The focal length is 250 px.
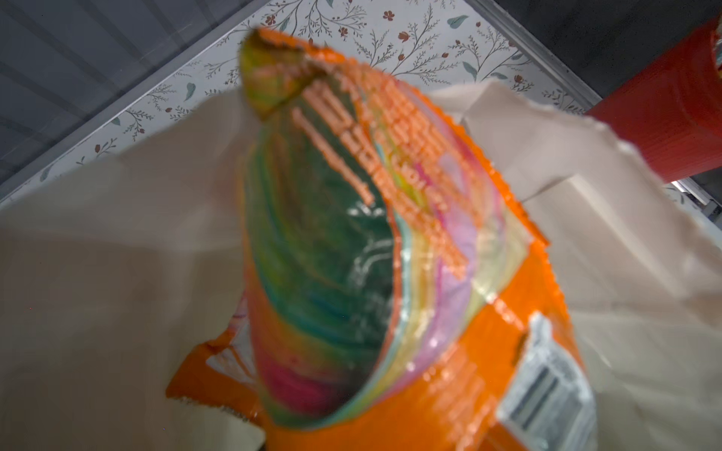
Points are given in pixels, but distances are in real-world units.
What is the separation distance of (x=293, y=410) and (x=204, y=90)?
16.76 inches

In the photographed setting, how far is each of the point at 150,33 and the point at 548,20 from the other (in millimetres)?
578

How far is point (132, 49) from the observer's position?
348 millimetres

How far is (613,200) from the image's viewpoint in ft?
0.203

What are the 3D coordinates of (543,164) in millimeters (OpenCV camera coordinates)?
(49, -15, 68)

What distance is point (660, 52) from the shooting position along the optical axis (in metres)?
0.311

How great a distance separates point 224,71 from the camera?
1.178ft

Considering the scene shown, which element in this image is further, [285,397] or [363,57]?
[363,57]

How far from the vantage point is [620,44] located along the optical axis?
13.19 inches

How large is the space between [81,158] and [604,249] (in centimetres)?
52.4

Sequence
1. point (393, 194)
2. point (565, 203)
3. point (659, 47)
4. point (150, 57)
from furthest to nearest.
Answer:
1. point (150, 57)
2. point (659, 47)
3. point (565, 203)
4. point (393, 194)

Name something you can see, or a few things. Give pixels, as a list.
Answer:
- orange packet [488, 351]

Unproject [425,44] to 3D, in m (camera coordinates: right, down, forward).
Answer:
(0.092, -0.242, 0.362)

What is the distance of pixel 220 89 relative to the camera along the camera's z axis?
1.161ft

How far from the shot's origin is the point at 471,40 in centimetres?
36.2

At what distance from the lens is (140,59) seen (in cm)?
36.3

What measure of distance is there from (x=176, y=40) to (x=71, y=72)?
0.132 metres

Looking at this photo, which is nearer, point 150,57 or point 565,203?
point 565,203
